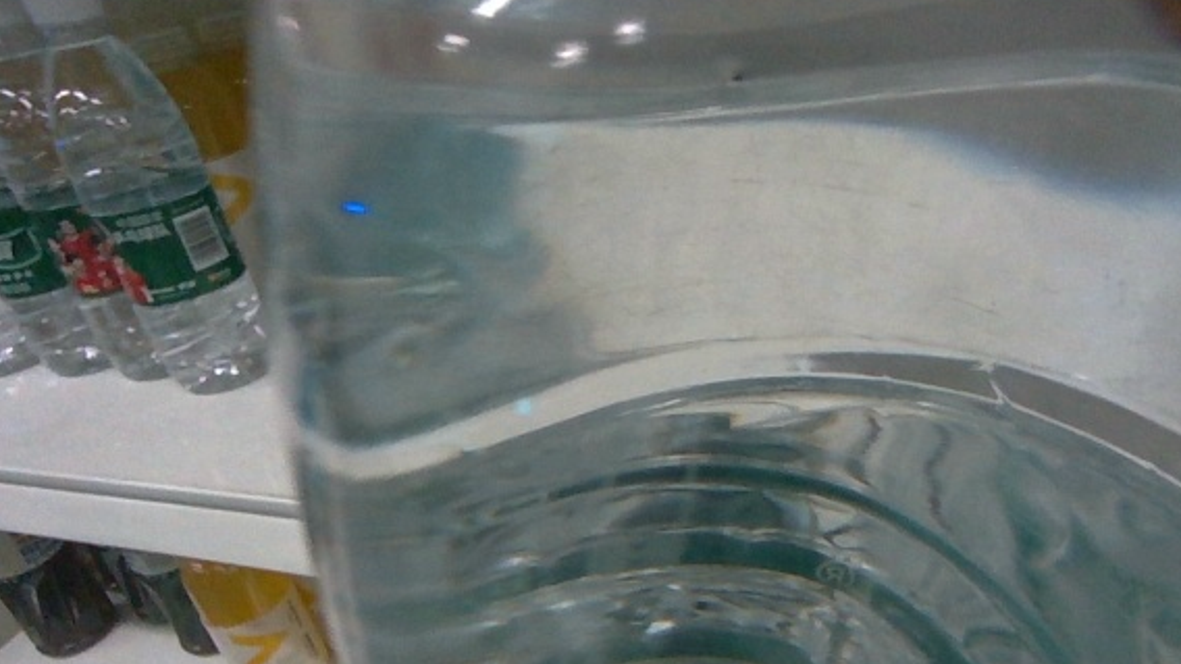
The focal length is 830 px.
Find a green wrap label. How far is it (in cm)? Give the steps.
Position in the image: (65, 227)
Edge pixels: (56, 208), (107, 294)
Apparent size = sqrt((107 - 56)^2 + (294 - 208)^2) = 100 px
Real size: about 6.0 cm
Distance from the camera = focal length * real size / apparent size = 830 * 6.0 / 100 = 49.8 cm
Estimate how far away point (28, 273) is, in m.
0.492
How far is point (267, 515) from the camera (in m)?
0.399
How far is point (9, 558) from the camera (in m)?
0.673
